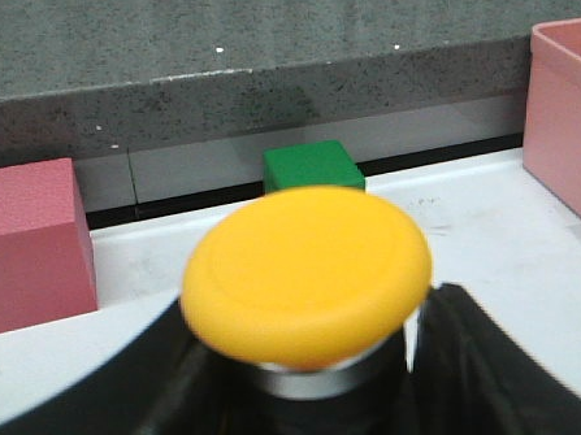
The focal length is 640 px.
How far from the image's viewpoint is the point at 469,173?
441mm

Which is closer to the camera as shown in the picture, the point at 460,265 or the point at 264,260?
the point at 264,260

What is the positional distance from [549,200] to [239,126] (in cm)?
20.8

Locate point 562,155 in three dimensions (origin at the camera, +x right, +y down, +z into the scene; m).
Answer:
(0.173, -0.040, 0.395)

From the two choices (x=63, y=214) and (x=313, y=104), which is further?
(x=313, y=104)

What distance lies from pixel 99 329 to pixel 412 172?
229 millimetres

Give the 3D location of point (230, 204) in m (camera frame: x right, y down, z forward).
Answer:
(-0.039, -0.009, 0.419)

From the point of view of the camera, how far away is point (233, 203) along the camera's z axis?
42.1cm

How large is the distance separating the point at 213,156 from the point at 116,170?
5.7 centimetres

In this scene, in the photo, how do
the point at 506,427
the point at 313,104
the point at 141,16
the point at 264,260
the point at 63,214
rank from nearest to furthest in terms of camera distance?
the point at 506,427 < the point at 264,260 < the point at 63,214 < the point at 313,104 < the point at 141,16

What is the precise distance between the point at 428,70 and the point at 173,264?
0.653ft

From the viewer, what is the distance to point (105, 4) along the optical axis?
0.46 metres

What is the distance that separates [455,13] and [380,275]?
1.305 ft

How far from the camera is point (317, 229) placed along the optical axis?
0.10m

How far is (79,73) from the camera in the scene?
364 millimetres

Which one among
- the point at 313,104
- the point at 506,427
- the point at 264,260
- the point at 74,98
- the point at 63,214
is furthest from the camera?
the point at 313,104

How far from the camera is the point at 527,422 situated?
0.07 m

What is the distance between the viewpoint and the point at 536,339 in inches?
12.62

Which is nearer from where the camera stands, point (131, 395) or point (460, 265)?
point (131, 395)

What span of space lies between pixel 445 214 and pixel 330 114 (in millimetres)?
98

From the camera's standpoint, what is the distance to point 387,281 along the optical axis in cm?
8.9

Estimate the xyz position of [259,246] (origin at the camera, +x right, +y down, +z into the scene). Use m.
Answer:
(-0.005, 0.004, 0.097)

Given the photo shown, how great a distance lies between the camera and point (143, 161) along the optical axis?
1.268 ft
